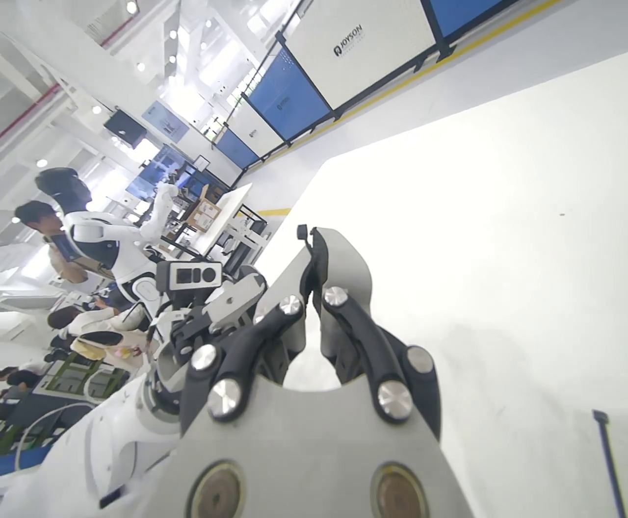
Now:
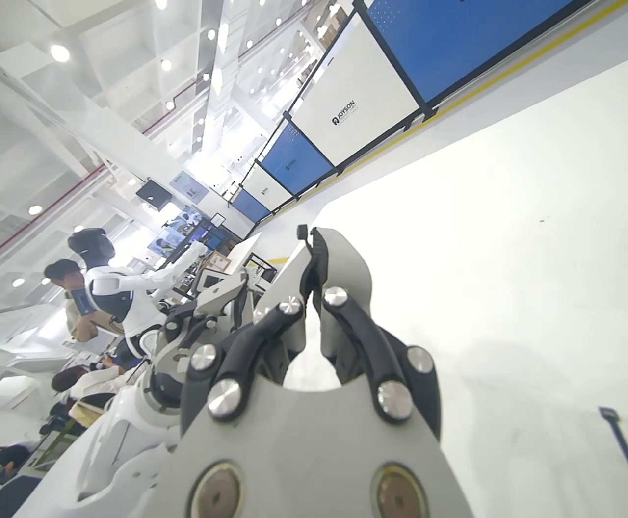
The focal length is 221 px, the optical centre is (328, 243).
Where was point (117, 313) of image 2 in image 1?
[104, 260]
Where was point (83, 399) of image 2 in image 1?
[83, 336]
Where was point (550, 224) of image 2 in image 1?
[565, 220]
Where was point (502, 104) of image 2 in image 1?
[527, 50]
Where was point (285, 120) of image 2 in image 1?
[278, 44]
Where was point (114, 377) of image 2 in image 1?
[110, 317]
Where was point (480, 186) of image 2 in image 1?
[499, 165]
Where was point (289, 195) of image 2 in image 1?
[280, 140]
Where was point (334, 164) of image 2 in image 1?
[332, 106]
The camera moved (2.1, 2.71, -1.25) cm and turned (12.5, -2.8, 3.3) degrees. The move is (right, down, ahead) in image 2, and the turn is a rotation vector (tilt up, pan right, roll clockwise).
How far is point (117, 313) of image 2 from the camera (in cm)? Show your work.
Match in image 1: (104, 260)
Lens distortion: small
Without the rotation = (104, 260) rotated by (-12.5, 2.8, -3.3) degrees = (118, 321)
Parallax in y = 321 - 313 = 8 px, too small to triangulate
Depth: about 103.9 cm
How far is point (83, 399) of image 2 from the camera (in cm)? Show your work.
Match in image 1: (83, 336)
Lens distortion: small
Without the rotation = (83, 336) rotated by (-12.5, 2.8, -3.3) degrees = (84, 408)
Parallax in y = 408 - 399 = 9 px, too small to triangulate
Depth: about 127.9 cm
